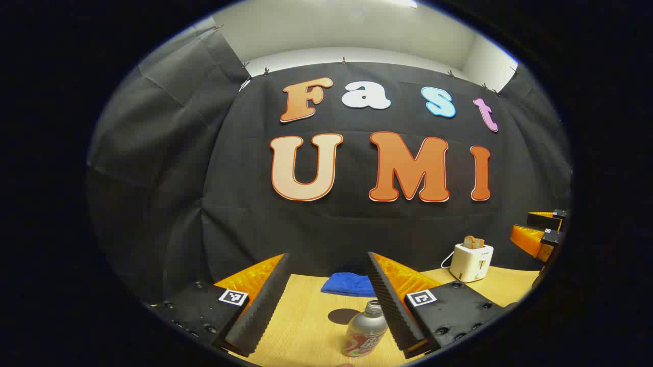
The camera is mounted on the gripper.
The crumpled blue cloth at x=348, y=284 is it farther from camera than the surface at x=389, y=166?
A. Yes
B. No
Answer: B
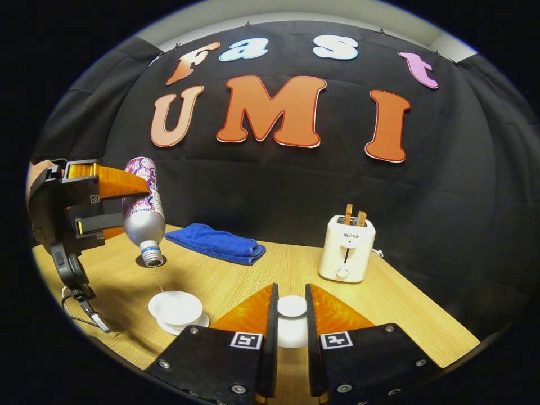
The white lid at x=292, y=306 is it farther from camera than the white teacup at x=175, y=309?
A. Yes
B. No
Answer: B
